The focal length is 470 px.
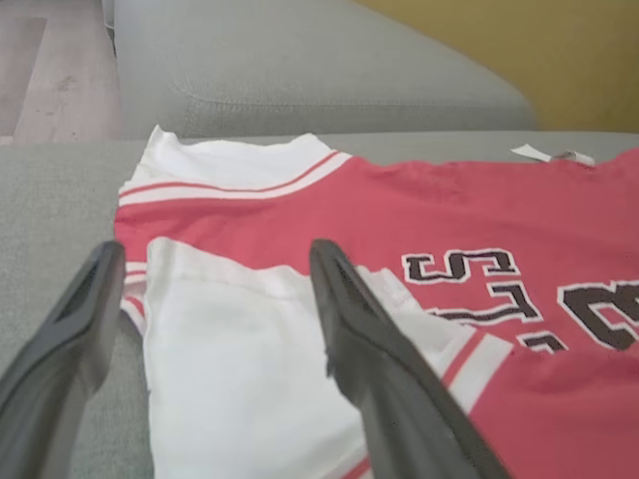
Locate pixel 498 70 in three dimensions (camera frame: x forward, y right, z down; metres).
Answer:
(0.863, 0.297, -0.288)

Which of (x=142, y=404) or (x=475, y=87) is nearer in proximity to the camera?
(x=142, y=404)

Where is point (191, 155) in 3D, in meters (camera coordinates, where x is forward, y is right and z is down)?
(0.311, -0.086, -0.057)

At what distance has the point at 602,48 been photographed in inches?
28.44

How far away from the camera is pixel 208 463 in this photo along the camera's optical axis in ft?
0.435

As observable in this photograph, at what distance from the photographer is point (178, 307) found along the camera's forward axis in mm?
176

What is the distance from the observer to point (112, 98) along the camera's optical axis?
1272mm

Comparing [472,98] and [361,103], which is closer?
[361,103]

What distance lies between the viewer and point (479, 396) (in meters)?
0.188

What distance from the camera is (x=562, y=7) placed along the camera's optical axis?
76.2cm

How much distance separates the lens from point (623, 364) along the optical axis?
0.729ft

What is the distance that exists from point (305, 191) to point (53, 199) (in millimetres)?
150

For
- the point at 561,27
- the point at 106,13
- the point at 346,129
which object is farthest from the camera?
the point at 106,13

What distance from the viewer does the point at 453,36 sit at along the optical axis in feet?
3.117

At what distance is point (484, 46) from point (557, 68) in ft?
0.503

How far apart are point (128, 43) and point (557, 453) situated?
3.095 ft

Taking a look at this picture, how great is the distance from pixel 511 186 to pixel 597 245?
6.8 centimetres

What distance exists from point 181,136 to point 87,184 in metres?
0.294

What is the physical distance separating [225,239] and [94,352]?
0.539 feet

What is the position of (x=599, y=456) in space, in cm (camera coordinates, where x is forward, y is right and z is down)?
(18.2, 9.3, 7.3)

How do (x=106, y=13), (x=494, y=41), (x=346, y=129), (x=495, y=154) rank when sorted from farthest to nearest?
(x=106, y=13) > (x=494, y=41) > (x=346, y=129) > (x=495, y=154)

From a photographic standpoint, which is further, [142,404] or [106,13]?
[106,13]

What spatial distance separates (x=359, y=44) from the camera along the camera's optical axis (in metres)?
0.715
